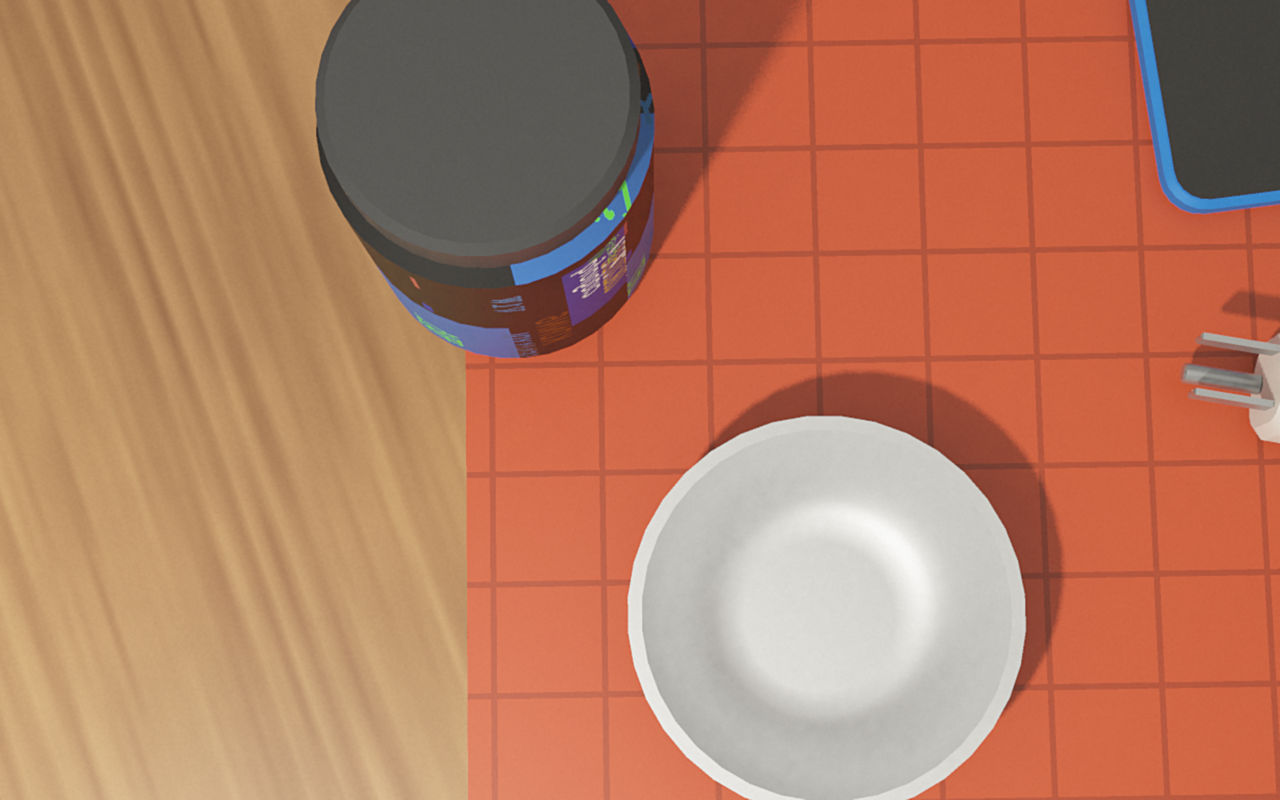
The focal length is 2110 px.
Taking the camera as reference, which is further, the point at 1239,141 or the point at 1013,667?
the point at 1239,141

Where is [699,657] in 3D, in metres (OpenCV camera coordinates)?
(0.014, 0.058, 0.480)

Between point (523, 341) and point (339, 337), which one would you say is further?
point (339, 337)

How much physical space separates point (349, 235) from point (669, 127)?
0.08 m

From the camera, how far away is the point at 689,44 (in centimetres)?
50.7

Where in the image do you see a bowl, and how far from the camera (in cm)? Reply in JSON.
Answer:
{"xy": [826, 613], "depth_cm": 48.5}

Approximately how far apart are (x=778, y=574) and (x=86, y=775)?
0.543ft

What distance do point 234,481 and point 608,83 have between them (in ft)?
0.52

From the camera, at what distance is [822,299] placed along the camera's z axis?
1.636ft

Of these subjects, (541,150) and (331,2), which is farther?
(331,2)

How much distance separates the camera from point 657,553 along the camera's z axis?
469mm

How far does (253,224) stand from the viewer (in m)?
0.50

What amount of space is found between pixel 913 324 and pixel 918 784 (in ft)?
0.36

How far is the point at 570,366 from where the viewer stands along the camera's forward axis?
1.630 ft

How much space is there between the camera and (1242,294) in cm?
49.8

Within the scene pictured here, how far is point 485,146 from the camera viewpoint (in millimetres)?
387

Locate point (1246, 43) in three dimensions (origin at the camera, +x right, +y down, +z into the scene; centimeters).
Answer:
(14.3, -8.4, 49.8)

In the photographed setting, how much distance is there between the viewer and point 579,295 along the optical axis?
0.44 meters
